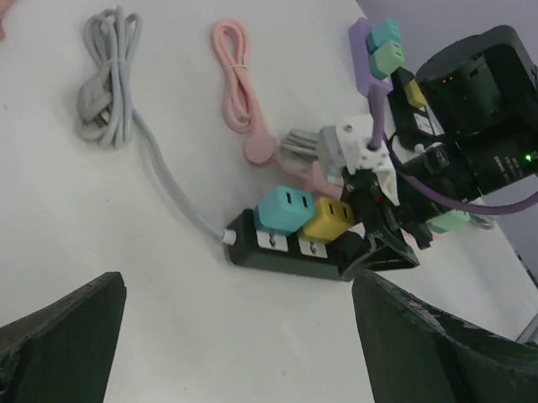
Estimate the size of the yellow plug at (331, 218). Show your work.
Real size ≈ 4.3 cm
Endpoints: (320, 241), (340, 201)
Size in pixels = √((340 - 320)² + (241 - 201)²) = 45 px
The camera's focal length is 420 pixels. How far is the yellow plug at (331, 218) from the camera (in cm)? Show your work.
Depth = focal length · real size / size in pixels = 420 · 4.3 / 45 = 40.1 cm
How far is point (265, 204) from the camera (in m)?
0.391
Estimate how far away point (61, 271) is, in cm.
33.8
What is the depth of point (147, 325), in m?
0.355
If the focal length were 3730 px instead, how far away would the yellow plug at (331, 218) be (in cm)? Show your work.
Depth = focal length · real size / size in pixels = 3730 · 4.3 / 45 = 356.4 cm
